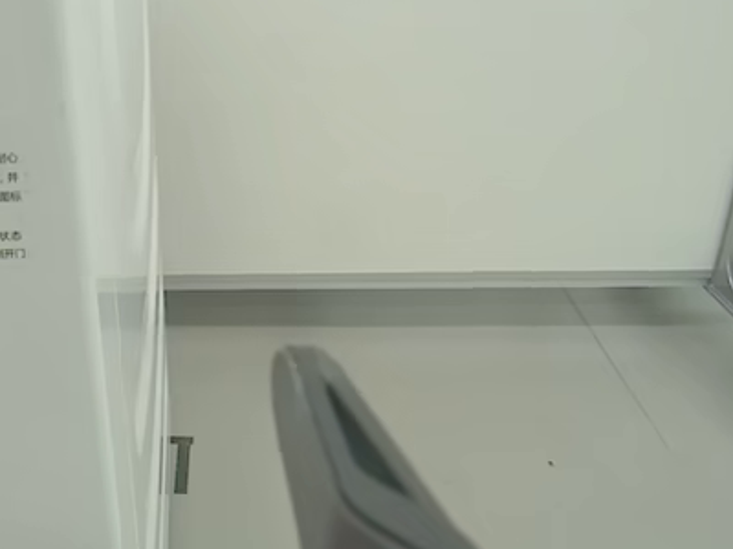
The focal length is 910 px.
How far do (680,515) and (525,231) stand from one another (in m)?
0.280

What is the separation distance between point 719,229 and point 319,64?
0.400 metres

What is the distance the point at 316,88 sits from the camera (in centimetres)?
82.1

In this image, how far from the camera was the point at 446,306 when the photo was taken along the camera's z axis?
103.1 cm

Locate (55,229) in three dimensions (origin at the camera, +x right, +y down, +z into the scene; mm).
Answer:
(-85, -13, 244)

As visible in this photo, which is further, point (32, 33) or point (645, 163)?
point (645, 163)

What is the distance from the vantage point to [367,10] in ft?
2.594

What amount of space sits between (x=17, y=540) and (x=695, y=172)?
0.756m

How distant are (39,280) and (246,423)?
0.579 metres

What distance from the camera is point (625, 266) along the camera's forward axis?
97.0cm

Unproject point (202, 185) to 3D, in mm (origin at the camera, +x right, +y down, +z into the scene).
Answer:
(-151, -85, 858)

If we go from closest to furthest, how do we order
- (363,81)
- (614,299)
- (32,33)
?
(32,33), (363,81), (614,299)

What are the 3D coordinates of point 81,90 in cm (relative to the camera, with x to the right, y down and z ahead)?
(-7.4, -5.0, 23.3)

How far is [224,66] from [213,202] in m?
0.135

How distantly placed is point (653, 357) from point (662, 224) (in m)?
0.128

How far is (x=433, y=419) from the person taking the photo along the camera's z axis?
856 millimetres

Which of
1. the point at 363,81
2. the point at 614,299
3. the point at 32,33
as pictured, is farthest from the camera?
the point at 614,299

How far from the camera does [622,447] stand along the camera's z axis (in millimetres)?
854

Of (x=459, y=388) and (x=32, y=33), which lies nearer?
(x=32, y=33)

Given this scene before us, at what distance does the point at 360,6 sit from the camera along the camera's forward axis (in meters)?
0.788

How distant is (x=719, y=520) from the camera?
78.7cm

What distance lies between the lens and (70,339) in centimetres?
26.2
